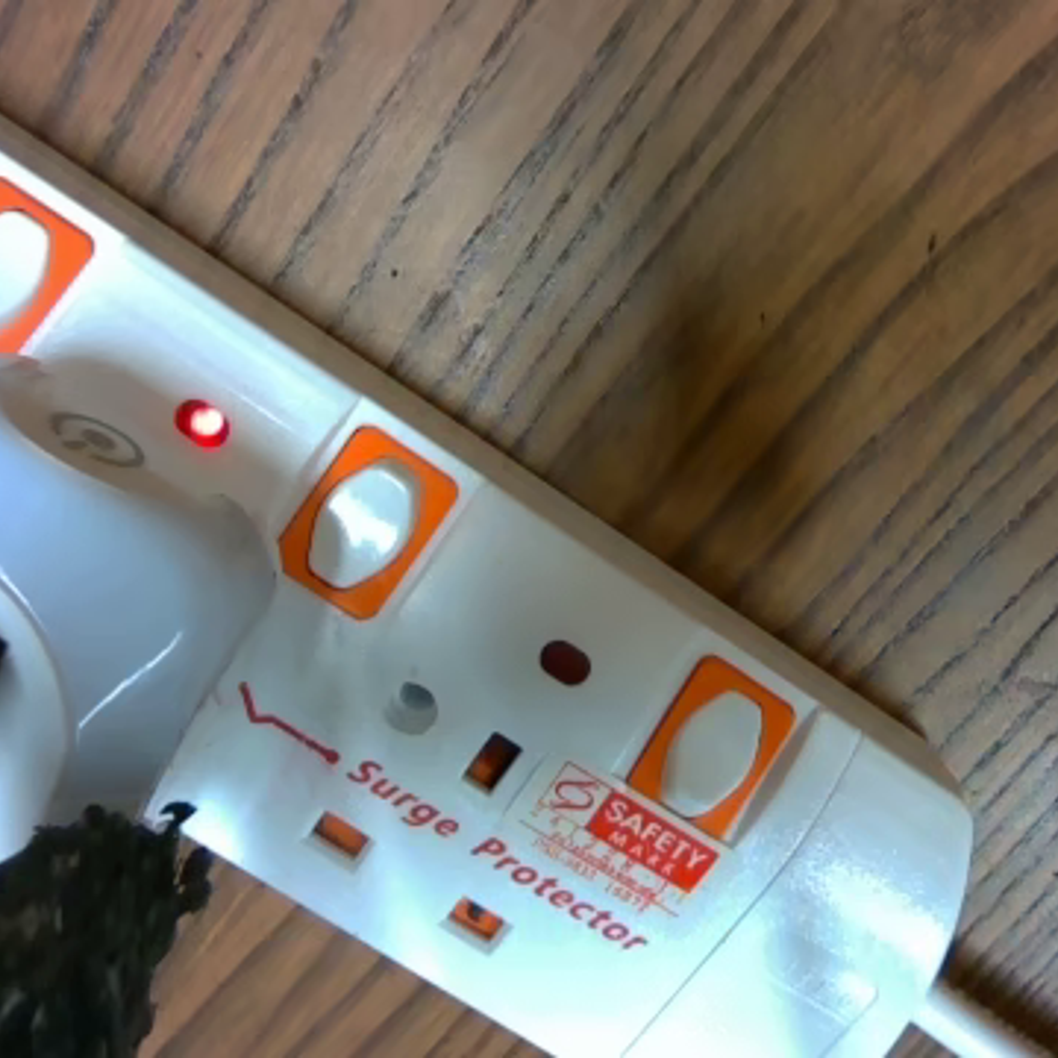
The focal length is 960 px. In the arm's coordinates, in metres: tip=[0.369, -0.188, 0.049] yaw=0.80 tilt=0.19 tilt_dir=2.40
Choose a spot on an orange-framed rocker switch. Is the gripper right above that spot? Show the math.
Orange-framed rocker switch: pixel (371, 521)
Where the gripper would land: (636, 730)
Offset right in the image ≈ -0.034 m
Offset up in the image ≈ 0.027 m
Image right, in the arm's axes = (cos(yaw), sin(yaw)) = (cos(0.80), sin(0.80)) = (0.697, 0.717)
Image up, in the arm's axes = (-sin(yaw), cos(yaw)) = (-0.717, 0.697)
Move = offset right × image right + offset up × image up = -0.034 × (0.697, 0.717) + 0.027 × (-0.717, 0.697) = (-0.043, -0.006) m
Goal = tip + move = (0.369, -0.188) + (-0.043, -0.006) = (0.326, -0.194) m
Distance to move = √((-0.043)² + (-0.006)²) = 0.043 m
Lined up (within 0.02 m)? 0.043 ≥ 0.02, so no
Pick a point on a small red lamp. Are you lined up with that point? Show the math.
Small red lamp: pixel (207, 427)
Where the gripper would land: (636, 730)
Offset right in the image ≈ -0.054 m
Offset up in the image ≈ 0.040 m
Image right, in the arm's axes = (cos(yaw), sin(yaw)) = (cos(0.80), sin(0.80)) = (0.697, 0.717)
Image up, in the arm's axes = (-sin(yaw), cos(yaw)) = (-0.717, 0.697)
Move = offset right × image right + offset up × image up = -0.054 × (0.697, 0.717) + 0.040 × (-0.717, 0.697) = (-0.066, -0.011) m
Goal = tip + move = (0.369, -0.188) + (-0.066, -0.011) = (0.303, -0.199) m
Distance to move = √((-0.066)² + (-0.011)²) = 0.067 m
Lined up (within 0.02 m)? 0.067 ≥ 0.02, so no
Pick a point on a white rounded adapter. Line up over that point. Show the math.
White rounded adapter: pixel (145, 574)
Where the gripper would land: (636, 730)
Offset right in the image ≈ -0.050 m
Offset up in the image ≈ 0.028 m
Image right, in the arm's axes = (cos(yaw), sin(yaw)) = (cos(0.80), sin(0.80)) = (0.697, 0.717)
Image up, in the arm's axes = (-sin(yaw), cos(yaw)) = (-0.717, 0.697)
Move = offset right × image right + offset up × image up = -0.050 × (0.697, 0.717) + 0.028 × (-0.717, 0.697) = (-0.055, -0.016) m
Goal = tip + move = (0.369, -0.188) + (-0.055, -0.016) = (0.314, -0.204) m
Distance to move = √((-0.055)² + (-0.016)²) = 0.057 m
Lined up before moving (within 0.02 m)? 0.057 ≥ 0.02, so no
